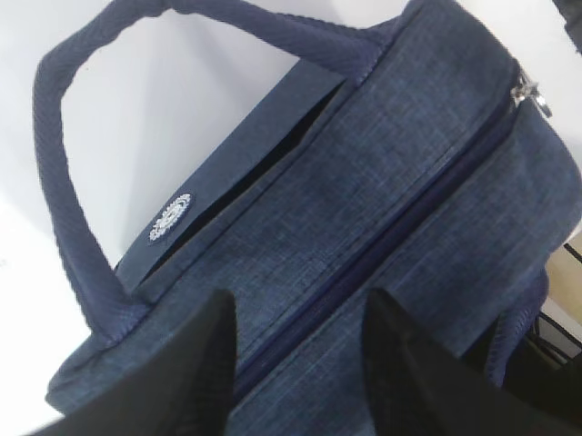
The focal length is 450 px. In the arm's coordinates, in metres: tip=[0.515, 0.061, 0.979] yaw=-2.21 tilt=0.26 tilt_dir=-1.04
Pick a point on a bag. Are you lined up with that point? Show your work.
Bag: pixel (401, 167)
Spot straight below the gripper: (286, 281)
Gap right in the image ≈ 0.041 m
Gap up in the image ≈ 0.043 m
Image right, in the arm's axes = (cos(yaw), sin(yaw)) = (cos(-2.21), sin(-2.21)) = (-0.597, -0.803)
Image up, in the arm's axes = (-sin(yaw), cos(yaw)) = (0.803, -0.597)
Move = gap right × image right + gap up × image up = 0.041 × (-0.597, -0.803) + 0.043 × (0.803, -0.597) = (0.010, -0.059) m
Target = tip + move = (0.515, 0.061) + (0.010, -0.059) = (0.525, 0.002) m
Distance to move = √(0.010² + (-0.059)²) = 0.060 m
Lined up (within 0.02 m)? 0.060 ≥ 0.02, so no
